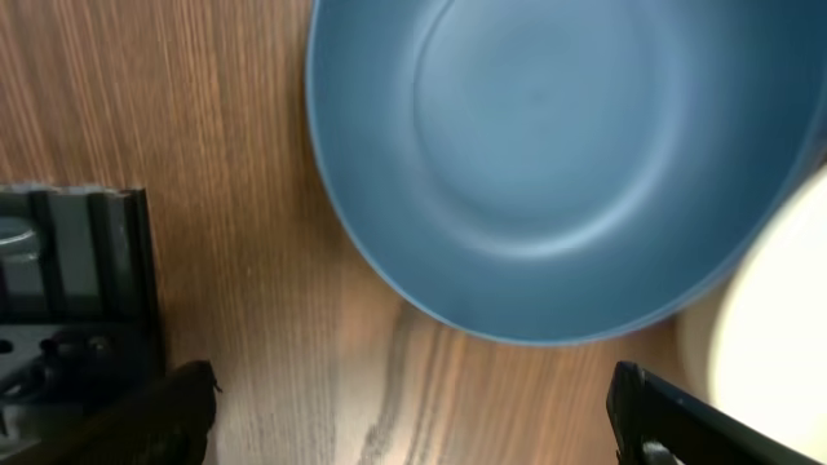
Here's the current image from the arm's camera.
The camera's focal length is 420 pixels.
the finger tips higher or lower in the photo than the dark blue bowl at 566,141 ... lower
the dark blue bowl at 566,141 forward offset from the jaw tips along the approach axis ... 13.1 cm
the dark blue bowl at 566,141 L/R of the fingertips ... right
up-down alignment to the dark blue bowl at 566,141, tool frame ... up 2.3 cm
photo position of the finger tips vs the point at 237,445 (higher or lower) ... higher
